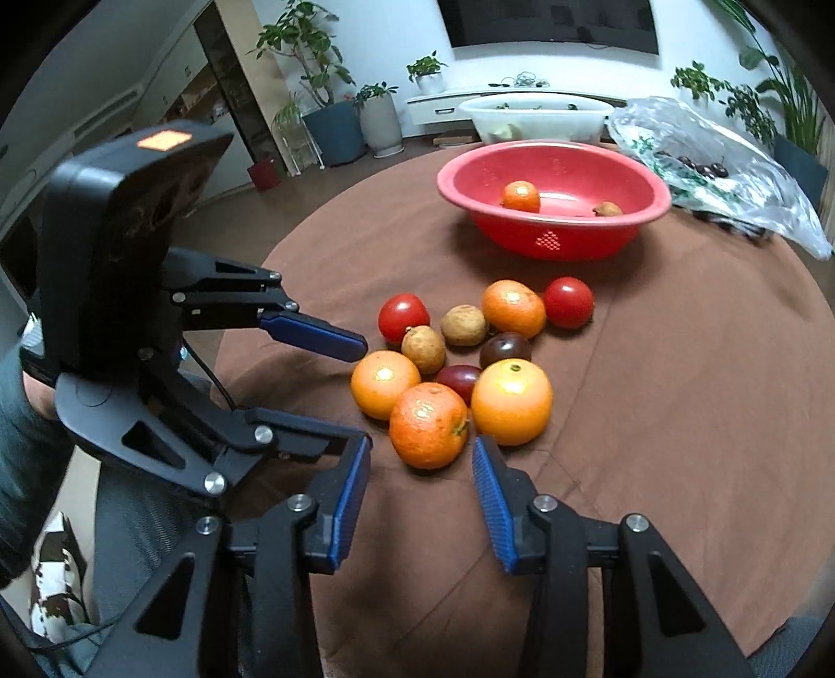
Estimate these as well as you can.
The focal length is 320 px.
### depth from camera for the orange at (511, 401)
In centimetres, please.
Approximately 12.7 cm.

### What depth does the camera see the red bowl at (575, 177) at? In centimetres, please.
Looks like 25.8 cm.

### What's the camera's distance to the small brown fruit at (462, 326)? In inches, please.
Depth: 7.0 in.

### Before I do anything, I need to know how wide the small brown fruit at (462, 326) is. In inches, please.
Just about 1.1 in.

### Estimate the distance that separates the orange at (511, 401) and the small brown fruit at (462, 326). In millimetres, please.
roughly 63 mm

